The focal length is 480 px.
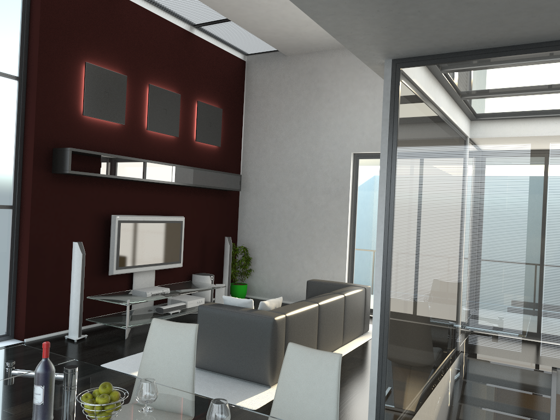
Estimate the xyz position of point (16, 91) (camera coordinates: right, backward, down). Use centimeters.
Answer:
(-307, -564, -138)

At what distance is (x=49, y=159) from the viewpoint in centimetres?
581

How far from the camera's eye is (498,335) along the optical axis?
2.88m

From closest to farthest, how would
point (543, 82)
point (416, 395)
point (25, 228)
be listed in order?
1. point (543, 82)
2. point (416, 395)
3. point (25, 228)

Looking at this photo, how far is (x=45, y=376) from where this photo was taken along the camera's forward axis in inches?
77.7

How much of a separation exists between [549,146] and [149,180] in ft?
17.3

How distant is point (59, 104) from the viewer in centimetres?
589

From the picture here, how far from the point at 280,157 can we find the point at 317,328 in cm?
425

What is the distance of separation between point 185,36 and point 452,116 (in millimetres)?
5852

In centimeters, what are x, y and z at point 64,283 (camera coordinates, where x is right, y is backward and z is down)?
(-269, -605, 91)

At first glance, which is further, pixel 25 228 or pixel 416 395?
pixel 25 228

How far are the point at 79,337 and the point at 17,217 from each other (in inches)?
62.8

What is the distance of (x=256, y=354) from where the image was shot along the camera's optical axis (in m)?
4.54

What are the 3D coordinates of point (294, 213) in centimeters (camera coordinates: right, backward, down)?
(26, -872, 5)

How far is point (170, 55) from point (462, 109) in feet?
18.4

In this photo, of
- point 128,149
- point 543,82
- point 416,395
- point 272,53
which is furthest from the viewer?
point 272,53

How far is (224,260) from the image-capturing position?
8.35 metres

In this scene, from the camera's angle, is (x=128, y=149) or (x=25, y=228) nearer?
(x=25, y=228)

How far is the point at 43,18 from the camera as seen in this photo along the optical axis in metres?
5.67

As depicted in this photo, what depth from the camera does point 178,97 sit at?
25.1ft

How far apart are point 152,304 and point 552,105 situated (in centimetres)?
607

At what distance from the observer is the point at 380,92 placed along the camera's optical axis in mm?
7984

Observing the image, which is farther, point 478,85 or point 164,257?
point 164,257
